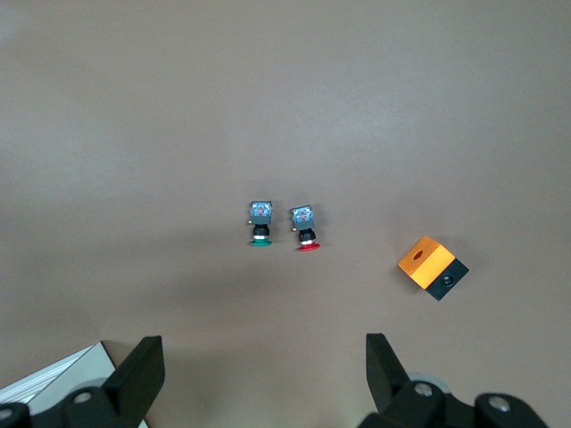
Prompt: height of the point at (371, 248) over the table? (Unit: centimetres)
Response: It's 0.0 centimetres up.

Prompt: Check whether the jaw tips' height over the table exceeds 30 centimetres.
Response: Yes.

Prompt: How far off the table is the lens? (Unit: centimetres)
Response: The camera is at 61.5 centimetres.

